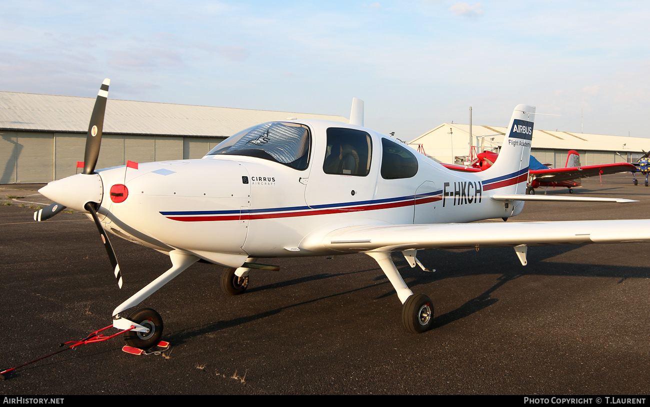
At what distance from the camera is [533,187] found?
83.8ft

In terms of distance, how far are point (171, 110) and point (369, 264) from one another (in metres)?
38.7

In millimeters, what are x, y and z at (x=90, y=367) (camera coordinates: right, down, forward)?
(-1957, 1368, 3818)

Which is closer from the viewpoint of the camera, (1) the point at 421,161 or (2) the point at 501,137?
(1) the point at 421,161

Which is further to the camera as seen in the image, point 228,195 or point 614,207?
point 614,207

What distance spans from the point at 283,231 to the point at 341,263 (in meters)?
3.50

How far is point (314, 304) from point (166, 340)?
6.21 feet

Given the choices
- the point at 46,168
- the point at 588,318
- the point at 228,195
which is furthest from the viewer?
the point at 46,168

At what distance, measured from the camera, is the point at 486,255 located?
361 inches

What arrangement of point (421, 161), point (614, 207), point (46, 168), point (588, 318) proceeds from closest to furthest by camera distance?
point (588, 318), point (421, 161), point (614, 207), point (46, 168)

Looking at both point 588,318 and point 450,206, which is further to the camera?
point 450,206

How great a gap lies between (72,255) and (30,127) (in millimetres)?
30815

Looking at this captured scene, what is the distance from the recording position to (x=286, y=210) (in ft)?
15.9

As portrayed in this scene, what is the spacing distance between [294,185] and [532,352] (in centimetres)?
284

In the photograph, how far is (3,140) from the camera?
3291 cm

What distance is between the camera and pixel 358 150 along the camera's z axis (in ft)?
18.2

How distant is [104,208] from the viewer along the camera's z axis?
3914 mm

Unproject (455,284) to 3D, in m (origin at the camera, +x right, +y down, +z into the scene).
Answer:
(1.97, 1.21, 6.87)

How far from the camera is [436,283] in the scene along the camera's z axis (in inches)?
271

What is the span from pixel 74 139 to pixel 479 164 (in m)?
29.5

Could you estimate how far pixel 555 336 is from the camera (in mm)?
4695

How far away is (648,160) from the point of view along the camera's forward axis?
32.9 metres

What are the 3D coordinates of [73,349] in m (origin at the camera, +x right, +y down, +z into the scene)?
(-2.29, 1.33, 4.16)
